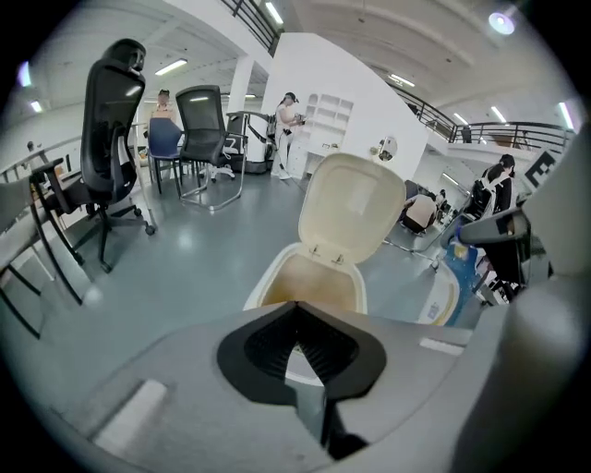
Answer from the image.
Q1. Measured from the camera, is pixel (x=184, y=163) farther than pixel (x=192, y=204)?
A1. Yes.

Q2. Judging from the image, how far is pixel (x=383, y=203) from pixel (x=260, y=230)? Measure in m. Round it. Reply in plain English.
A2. The real-world distance between pixel (x=383, y=203) and pixel (x=260, y=230) is approximately 0.9 m.

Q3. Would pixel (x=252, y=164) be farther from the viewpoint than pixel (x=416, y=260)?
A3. Yes.

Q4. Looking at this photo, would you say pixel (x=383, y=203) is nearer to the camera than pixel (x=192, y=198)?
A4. Yes.

